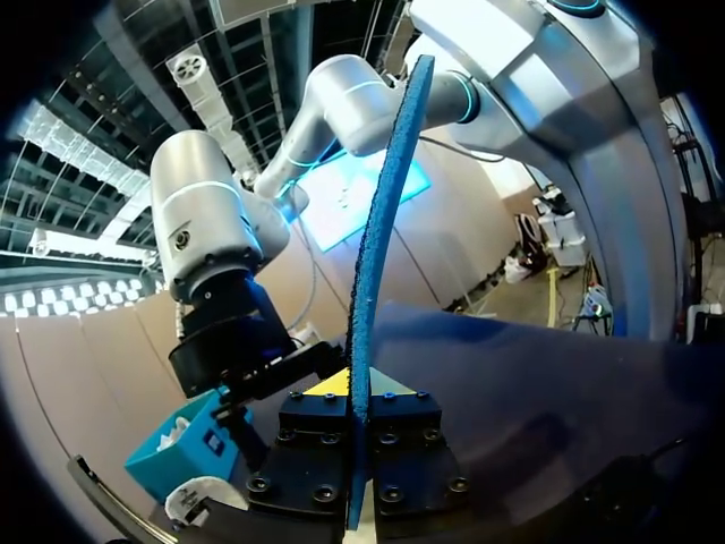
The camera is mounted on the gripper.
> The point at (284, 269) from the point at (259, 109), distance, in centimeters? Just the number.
417.8
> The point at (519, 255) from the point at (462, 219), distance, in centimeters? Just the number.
80.2
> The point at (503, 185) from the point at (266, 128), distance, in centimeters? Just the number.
513.3
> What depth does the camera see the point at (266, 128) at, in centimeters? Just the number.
457.0
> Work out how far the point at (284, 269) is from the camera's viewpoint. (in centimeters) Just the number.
223.9
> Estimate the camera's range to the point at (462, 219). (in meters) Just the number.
2.316
